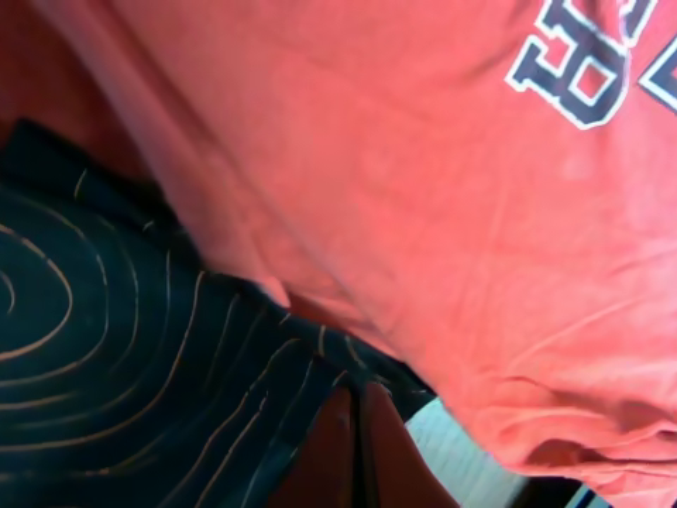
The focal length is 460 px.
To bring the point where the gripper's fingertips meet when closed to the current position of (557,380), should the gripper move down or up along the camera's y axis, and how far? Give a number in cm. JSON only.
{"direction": "down", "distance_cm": 2.7}

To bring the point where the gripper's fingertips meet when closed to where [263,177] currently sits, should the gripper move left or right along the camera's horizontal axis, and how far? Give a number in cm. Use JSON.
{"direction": "left", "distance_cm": 3.0}

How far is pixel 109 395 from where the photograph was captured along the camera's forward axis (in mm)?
168

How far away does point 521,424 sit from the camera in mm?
212

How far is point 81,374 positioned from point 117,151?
0.079 metres

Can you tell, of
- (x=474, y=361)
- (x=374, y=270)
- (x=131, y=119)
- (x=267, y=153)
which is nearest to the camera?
(x=131, y=119)

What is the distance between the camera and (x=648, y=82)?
0.181 m

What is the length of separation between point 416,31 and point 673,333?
0.196 metres

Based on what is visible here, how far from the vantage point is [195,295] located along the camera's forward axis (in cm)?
16.8

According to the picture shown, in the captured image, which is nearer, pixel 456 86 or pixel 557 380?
pixel 456 86

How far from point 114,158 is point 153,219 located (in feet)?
0.075

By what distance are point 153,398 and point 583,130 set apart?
0.200m

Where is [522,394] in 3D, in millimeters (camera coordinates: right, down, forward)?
(87, 66, 212)

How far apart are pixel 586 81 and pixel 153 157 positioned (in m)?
0.164

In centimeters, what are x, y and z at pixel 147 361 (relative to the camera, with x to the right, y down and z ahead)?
(-6.9, 3.9, 16.8)

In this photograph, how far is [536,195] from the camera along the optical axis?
188 millimetres

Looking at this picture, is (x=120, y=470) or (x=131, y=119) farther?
(x=120, y=470)

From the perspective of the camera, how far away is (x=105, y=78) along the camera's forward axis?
0.446ft

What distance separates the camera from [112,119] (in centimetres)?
14.8

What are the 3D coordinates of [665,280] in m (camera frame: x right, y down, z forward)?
(0.158, 0.013, 0.214)

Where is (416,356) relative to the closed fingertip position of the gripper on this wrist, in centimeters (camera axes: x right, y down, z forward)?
(3.0, 0.9, 9.9)

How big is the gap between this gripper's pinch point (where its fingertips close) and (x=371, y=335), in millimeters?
95

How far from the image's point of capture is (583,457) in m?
0.218

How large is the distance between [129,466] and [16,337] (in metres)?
0.065

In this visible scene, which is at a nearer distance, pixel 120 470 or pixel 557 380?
pixel 120 470

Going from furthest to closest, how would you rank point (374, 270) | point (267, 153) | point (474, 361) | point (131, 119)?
1. point (474, 361)
2. point (374, 270)
3. point (267, 153)
4. point (131, 119)

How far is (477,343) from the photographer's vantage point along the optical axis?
20.2cm
